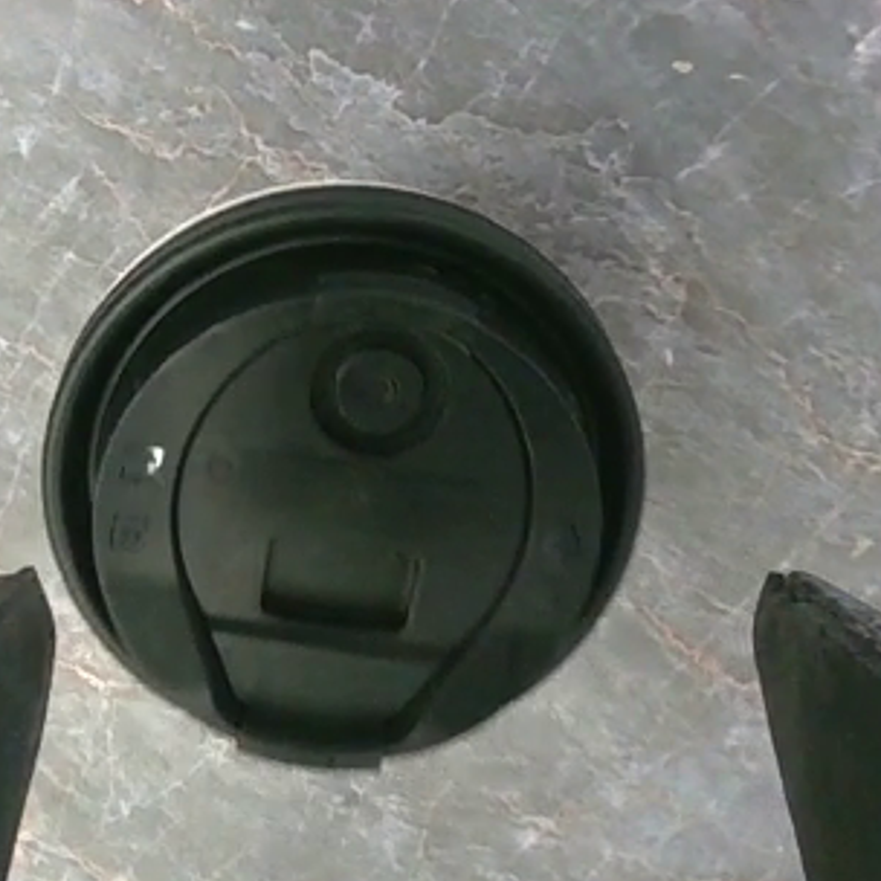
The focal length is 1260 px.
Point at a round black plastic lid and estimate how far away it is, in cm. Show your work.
Location: (346, 433)
Endpoints: (137, 673), (547, 263)
Size in pixels = √((547 - 137)² + (673 - 263)²) = 580 px
Actual size ≈ 8.1 cm
Depth = focal length × actual size / size in pixels = 1260 × 8.1 / 580 = 17.6 cm
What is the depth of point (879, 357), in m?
0.29
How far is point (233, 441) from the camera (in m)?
0.17
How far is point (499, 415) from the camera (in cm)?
17.1
